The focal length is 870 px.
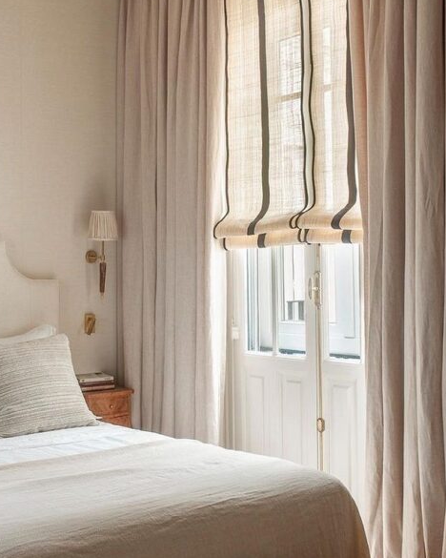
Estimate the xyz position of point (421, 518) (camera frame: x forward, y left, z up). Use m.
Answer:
(3.16, -0.70, -0.84)

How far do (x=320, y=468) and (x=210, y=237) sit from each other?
1.18 m

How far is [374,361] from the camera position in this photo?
332 cm

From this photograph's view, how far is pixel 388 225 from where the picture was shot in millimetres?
3227

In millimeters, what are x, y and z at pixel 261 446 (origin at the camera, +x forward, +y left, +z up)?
(4150, -179, -786)

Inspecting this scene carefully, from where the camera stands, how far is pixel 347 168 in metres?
3.62

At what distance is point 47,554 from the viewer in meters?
2.16

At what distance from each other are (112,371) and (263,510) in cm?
229

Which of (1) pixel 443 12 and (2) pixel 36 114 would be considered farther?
(2) pixel 36 114

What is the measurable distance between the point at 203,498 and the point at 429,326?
1043 millimetres

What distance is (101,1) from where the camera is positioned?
471cm

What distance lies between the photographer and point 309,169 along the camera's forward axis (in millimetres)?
3775

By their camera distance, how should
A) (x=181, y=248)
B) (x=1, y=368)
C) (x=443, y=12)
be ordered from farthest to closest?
(x=181, y=248) → (x=1, y=368) → (x=443, y=12)

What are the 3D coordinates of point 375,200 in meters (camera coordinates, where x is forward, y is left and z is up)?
(3.30, -0.58, 0.30)

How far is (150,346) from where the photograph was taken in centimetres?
455

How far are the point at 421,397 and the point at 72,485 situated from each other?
124 centimetres

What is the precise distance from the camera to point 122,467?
2904 mm

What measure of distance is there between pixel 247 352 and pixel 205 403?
0.32 meters

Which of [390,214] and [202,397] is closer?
[390,214]

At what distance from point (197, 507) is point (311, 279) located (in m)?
1.57

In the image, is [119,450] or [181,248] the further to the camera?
[181,248]

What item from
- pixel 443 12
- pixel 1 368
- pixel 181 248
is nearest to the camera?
pixel 443 12

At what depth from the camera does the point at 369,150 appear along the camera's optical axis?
10.9 feet
